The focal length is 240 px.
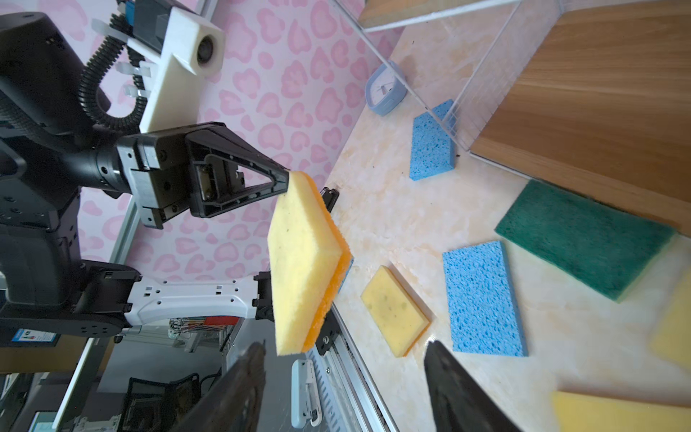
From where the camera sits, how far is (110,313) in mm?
366

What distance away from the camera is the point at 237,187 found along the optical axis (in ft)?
0.739

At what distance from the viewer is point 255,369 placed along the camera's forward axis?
3.36 inches

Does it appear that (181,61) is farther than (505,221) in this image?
No

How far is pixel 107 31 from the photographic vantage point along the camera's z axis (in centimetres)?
16.3

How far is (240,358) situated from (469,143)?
1.335 feet

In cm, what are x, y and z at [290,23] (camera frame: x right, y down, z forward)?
(-12.6, -43.4, 58.1)

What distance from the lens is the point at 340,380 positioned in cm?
44.0

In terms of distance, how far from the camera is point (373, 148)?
1.855 ft

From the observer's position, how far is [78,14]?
1.455 ft

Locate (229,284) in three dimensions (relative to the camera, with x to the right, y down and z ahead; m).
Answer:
(-0.213, 0.118, 0.453)

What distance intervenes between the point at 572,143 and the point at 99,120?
45.1 centimetres

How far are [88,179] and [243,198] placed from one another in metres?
0.133

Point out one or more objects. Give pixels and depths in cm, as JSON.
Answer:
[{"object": "small blue clock", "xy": [384, 89], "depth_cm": 54.2}]

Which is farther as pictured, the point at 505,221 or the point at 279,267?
the point at 505,221

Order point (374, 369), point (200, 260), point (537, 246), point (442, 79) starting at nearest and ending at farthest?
point (537, 246) < point (374, 369) < point (442, 79) < point (200, 260)

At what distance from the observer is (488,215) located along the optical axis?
0.327 m

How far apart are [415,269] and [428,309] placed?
6.1 centimetres
